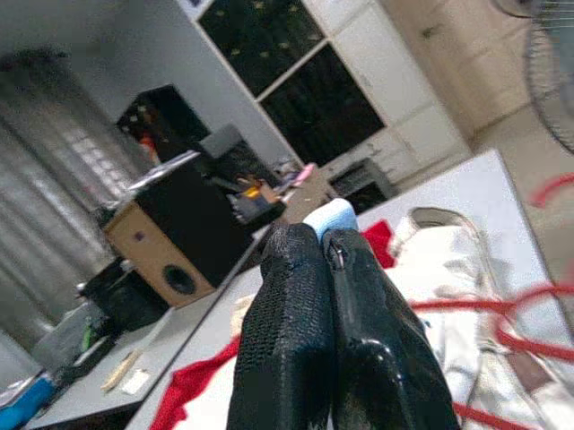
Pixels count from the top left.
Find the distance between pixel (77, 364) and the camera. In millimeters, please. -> Approximately 1208 millimeters
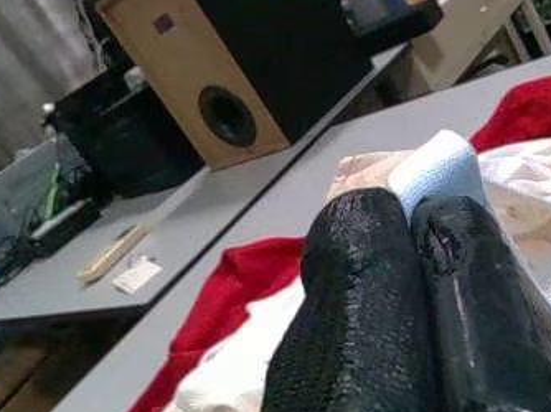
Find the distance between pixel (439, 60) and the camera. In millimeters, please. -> Approximately 1227 millimeters
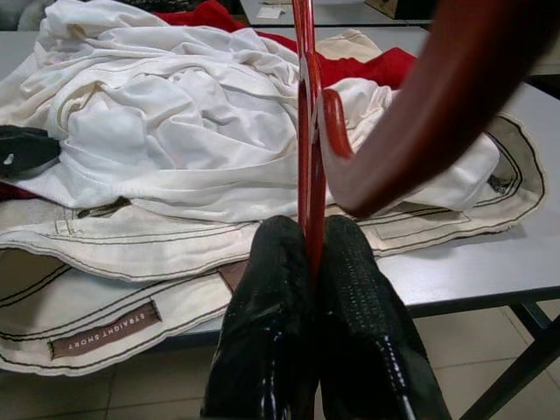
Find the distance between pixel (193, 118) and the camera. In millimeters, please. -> Approximately 259 millimeters
